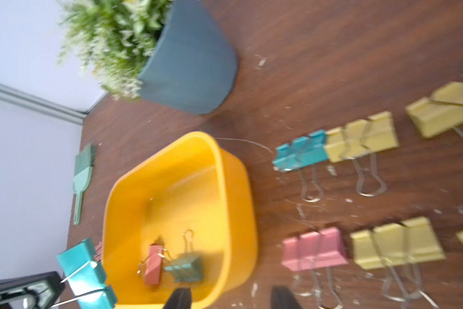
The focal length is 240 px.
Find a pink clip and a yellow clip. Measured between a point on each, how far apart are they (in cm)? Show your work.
Pink clip: pixel (315, 249), depth ≈ 20.1 cm
Yellow clip: pixel (407, 242), depth ≈ 16.6 cm
Gap in the image plane ≈ 5.3 cm
Depth gap = 20.1 − 16.6 = 3.5 cm
Total distance = √(gap in the image plane² + depth gap²) = √(5.3² + 3.5²) = 6.4 cm
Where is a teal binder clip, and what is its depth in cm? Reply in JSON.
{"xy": [81, 267], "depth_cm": 17.5}
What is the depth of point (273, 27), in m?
0.30
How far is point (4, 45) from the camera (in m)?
0.53
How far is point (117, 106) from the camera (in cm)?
60.4
